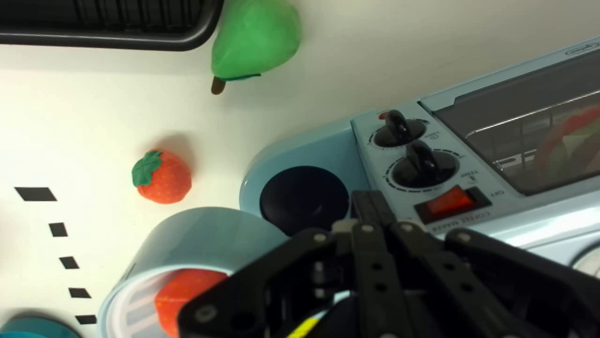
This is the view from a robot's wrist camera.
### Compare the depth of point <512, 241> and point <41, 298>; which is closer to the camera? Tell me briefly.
Looks like point <512, 241>.

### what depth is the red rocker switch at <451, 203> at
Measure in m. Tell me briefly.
About 0.169 metres.

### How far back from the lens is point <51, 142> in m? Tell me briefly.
It's roughly 0.345 metres from the lens.

